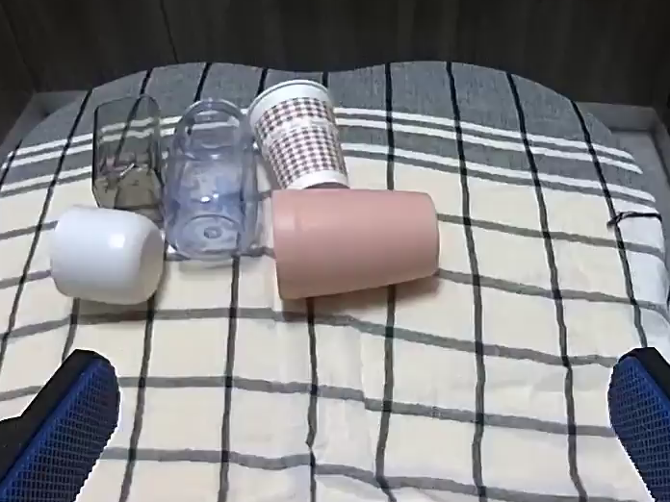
When the pink cup seen at (335, 238) is moved to the white cup seen at (105, 255), does it go right or left in the photo?

Left

Is the pink cup seen at (335, 238) over 12 cm across?

No

